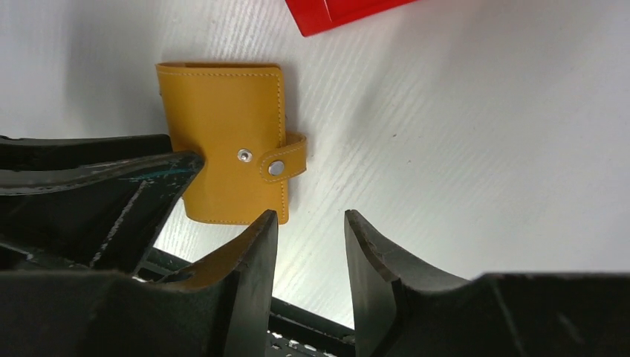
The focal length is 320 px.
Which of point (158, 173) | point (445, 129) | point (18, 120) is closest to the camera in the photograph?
point (158, 173)

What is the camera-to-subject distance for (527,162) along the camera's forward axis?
200mm

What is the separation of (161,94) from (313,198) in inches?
4.64

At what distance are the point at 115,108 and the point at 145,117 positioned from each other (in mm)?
21

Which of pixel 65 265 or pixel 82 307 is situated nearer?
pixel 82 307

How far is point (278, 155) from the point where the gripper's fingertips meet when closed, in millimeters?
53

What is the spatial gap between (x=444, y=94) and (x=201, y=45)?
14.5 centimetres

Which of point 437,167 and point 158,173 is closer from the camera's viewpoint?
point 158,173

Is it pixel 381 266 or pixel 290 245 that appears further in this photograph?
pixel 290 245

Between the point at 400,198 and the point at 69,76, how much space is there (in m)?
0.23

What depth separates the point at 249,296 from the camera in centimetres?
8.4

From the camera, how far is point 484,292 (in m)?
0.03

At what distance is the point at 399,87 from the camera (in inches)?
7.37

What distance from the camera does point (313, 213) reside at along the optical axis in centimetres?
23.3

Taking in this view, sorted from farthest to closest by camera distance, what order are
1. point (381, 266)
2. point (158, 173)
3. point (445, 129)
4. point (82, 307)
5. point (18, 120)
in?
point (18, 120)
point (445, 129)
point (158, 173)
point (381, 266)
point (82, 307)

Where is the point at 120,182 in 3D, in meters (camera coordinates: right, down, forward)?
(-0.096, 0.001, 0.159)

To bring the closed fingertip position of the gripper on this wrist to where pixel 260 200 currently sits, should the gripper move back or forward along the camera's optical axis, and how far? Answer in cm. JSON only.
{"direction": "forward", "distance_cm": 6.1}

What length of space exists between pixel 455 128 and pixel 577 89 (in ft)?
0.22

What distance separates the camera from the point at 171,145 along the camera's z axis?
8.16 inches

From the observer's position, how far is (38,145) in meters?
0.16

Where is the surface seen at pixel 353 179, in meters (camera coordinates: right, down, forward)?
(0.027, 0.000, 0.218)

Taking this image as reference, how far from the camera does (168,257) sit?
26.9cm

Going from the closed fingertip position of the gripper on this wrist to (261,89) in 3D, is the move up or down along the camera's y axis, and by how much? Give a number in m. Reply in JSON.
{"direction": "up", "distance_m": 0.067}

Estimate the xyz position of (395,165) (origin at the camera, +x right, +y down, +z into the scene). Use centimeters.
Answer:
(5.4, -0.9, 21.0)

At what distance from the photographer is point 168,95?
18.6cm

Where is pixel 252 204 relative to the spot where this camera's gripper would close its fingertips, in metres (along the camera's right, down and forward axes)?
(-0.038, -0.001, 0.062)

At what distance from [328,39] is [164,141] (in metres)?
0.12
